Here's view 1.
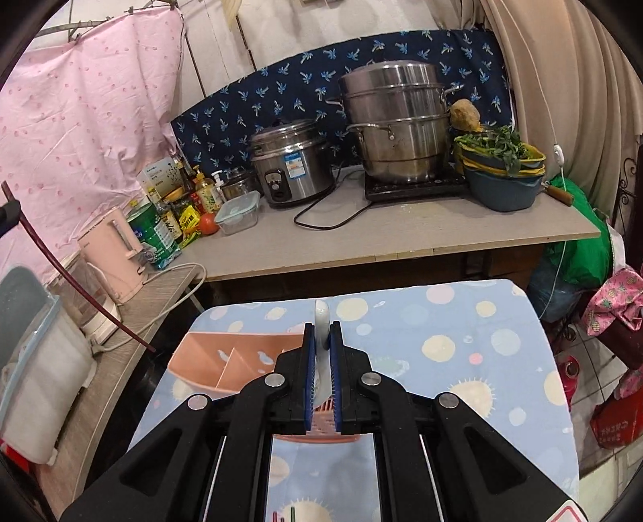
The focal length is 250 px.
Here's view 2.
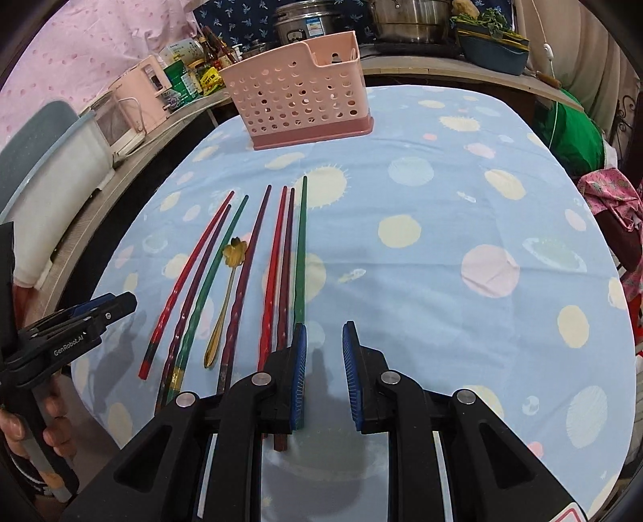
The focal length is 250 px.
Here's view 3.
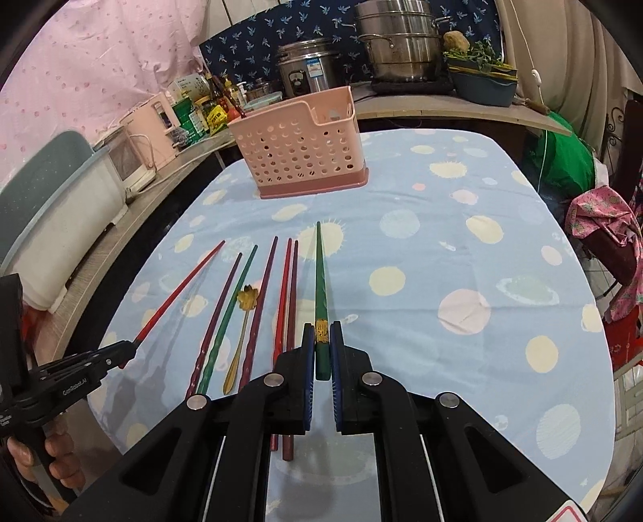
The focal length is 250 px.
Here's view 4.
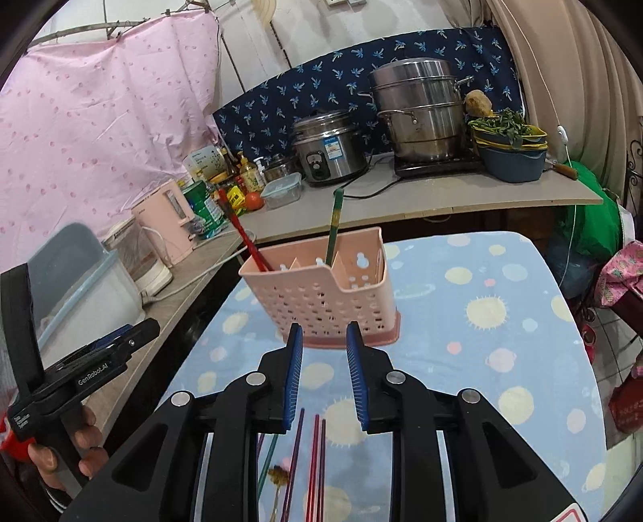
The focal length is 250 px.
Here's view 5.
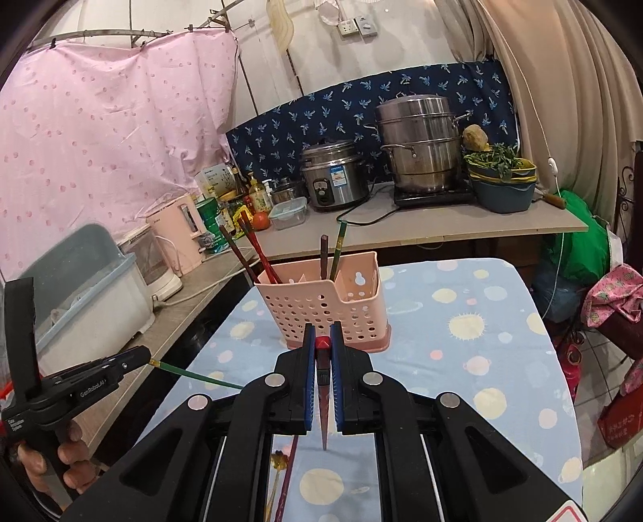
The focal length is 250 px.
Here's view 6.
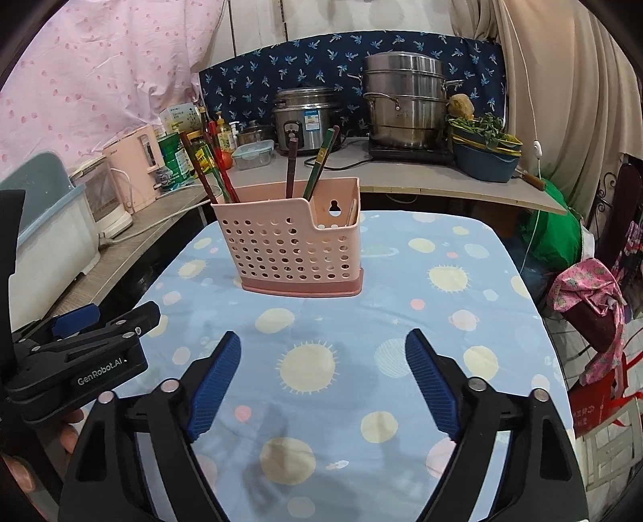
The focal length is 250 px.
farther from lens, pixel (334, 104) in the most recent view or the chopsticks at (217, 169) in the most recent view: Pixel (334, 104) in the most recent view.
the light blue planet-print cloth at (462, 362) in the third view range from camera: 16.2 centimeters.
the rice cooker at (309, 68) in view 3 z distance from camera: 67.4 centimeters.
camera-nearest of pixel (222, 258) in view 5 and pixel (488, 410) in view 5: Pixel (488, 410) in view 5.
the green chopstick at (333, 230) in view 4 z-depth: 24.9 centimeters.
